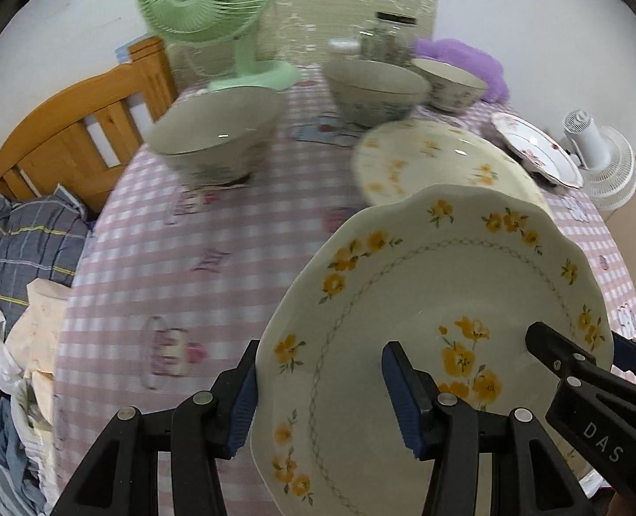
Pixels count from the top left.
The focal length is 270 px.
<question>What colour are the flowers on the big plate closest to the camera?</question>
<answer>Yellow-orange</answer>
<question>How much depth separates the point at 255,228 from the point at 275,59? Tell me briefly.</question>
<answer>About 234 millimeters further away.</answer>
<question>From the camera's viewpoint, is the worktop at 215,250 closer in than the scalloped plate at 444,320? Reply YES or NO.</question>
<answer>NO</answer>
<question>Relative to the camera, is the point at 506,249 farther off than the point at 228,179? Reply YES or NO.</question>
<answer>NO</answer>
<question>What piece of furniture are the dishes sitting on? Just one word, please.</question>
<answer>Table</answer>
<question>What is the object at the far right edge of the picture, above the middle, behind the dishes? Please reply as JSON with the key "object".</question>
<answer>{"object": "fan"}</answer>
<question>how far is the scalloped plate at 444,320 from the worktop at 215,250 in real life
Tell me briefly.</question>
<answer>172 millimeters or so.</answer>
